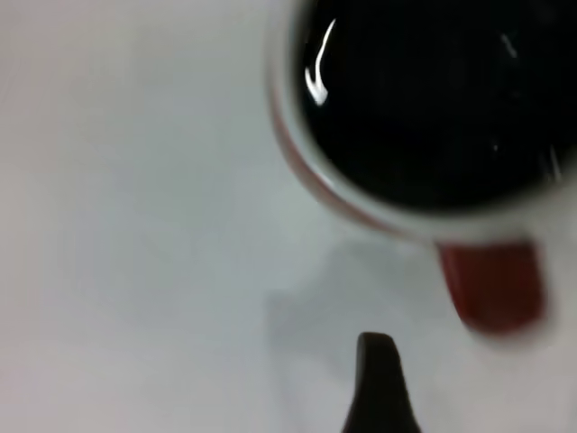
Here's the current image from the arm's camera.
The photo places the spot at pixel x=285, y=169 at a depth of 224 millimetres.
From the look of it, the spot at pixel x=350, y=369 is 237 millimetres from the camera.
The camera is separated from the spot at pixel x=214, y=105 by 222 millimetres.
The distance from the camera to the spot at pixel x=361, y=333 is 233 millimetres.
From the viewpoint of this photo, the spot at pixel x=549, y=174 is 215 millimetres away.
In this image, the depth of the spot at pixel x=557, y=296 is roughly 225 millimetres.
